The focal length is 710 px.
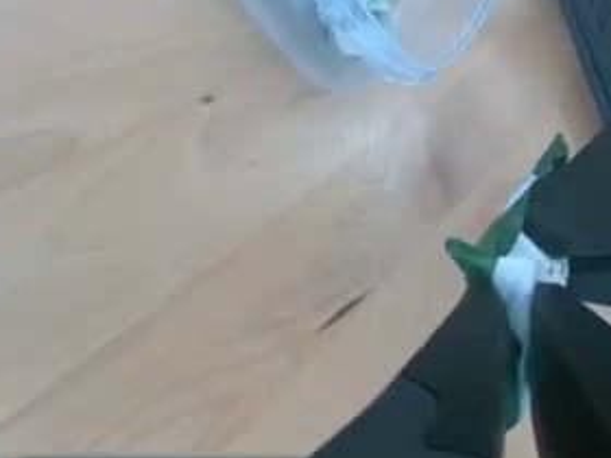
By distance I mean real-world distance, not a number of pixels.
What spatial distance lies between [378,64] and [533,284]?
6.98 inches

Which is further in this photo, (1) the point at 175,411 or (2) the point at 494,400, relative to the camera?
(1) the point at 175,411

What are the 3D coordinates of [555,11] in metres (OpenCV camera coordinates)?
(0.160, -0.140, 0.433)

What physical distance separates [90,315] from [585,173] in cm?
13.4

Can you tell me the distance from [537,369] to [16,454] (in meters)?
0.14

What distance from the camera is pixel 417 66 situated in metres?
0.28

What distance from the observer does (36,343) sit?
188mm

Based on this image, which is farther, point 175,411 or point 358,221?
point 358,221

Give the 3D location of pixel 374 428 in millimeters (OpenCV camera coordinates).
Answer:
(6, 17, 62)

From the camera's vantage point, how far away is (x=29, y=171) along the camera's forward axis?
19.4 centimetres

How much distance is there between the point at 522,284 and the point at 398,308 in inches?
7.10

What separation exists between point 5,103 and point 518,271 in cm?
14.3

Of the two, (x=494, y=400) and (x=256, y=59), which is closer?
(x=494, y=400)

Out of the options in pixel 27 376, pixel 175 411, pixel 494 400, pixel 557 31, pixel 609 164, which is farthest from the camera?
pixel 557 31

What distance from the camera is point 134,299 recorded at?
207mm

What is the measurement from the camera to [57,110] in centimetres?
20.2

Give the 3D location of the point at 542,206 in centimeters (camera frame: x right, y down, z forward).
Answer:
(4.1, -0.4, 11.8)

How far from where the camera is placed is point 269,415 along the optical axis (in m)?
0.23

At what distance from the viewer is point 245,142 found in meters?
0.24

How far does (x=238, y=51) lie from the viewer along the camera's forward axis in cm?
24.8

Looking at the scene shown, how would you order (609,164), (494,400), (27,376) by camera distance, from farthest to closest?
(27,376) > (609,164) > (494,400)

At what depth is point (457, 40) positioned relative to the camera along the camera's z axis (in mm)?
344

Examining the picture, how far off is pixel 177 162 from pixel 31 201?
0.148ft
